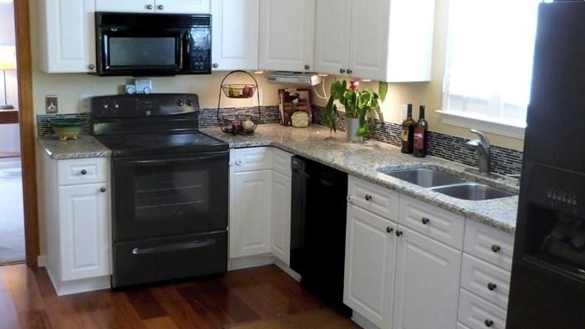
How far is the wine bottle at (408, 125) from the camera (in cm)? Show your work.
Endpoints: (410, 103), (405, 153)
Physical size ≈ 31.1 cm
Size in the image = √((410 − 405)² + (153 − 103)²) = 50 px
Focal length ≈ 620 px
Distance from the camera = focal length × physical size ÷ size in the image = 620 × 31.1 ÷ 50 = 385.6 cm
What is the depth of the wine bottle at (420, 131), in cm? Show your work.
Endpoints: (422, 105), (420, 157)
Physical size ≈ 31.4 cm
Size in the image = √((422 − 420)² + (157 − 105)²) = 52 px
Distance from the camera = focal length × physical size ÷ size in the image = 620 × 31.4 ÷ 52 = 374.4 cm
